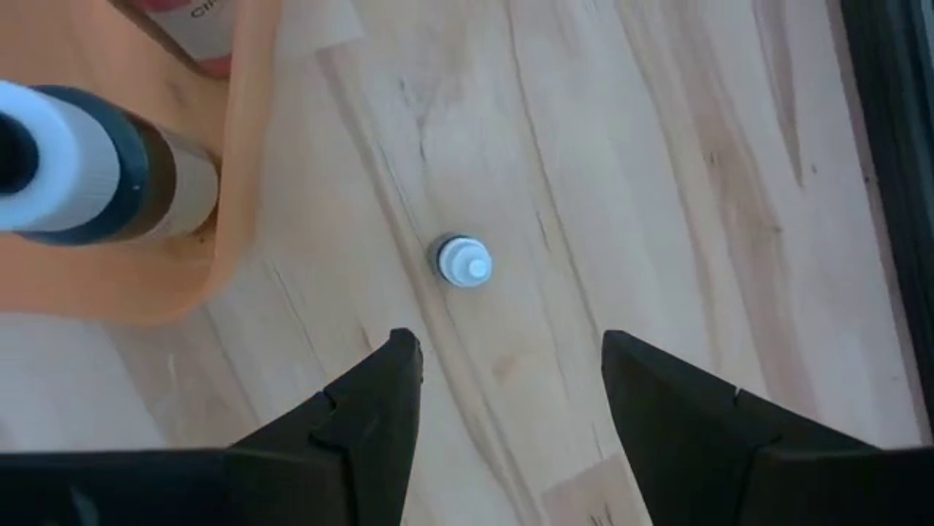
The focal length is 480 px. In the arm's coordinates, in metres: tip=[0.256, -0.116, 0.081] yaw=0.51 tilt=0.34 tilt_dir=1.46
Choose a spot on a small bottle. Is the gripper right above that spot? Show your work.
Small bottle: pixel (108, 181)
Going straight down, the gripper lands at: (448, 292)
Error right in the image ≈ -0.086 m
Error up in the image ≈ 0.037 m
Image right, in the arm's axes = (cos(yaw), sin(yaw)) = (cos(0.51), sin(0.51)) = (0.873, 0.488)
Image up, in the arm's axes = (-sin(yaw), cos(yaw)) = (-0.488, 0.873)
Move = error right · image right + error up · image up = -0.086 · (0.873, 0.488) + 0.037 · (-0.488, 0.873) = (-0.093, -0.010) m
New position = tip + move = (0.256, -0.116) + (-0.093, -0.010) = (0.163, -0.126) m
Length of the move = √((-0.093)² + (-0.010)²) = 0.094 m
Lined up (within 0.02 m)? 0.094 ≥ 0.02, so no
